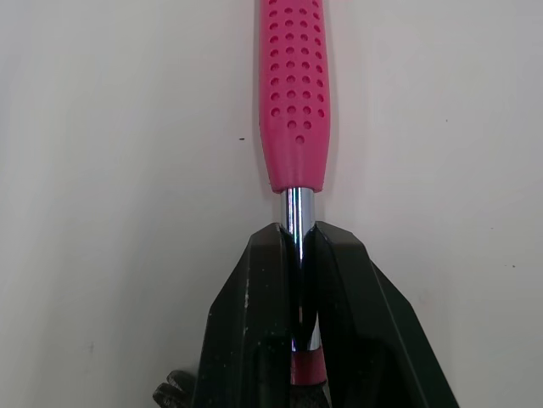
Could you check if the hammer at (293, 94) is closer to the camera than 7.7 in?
yep

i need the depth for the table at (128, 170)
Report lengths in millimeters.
Somewhere near 106 mm.

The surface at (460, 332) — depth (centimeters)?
9.6 cm or so.

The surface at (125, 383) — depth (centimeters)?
About 9.3 cm.

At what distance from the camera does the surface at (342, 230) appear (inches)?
Somewhere near 3.5 in.

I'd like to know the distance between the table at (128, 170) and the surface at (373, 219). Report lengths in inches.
My estimate is 3.1 in.

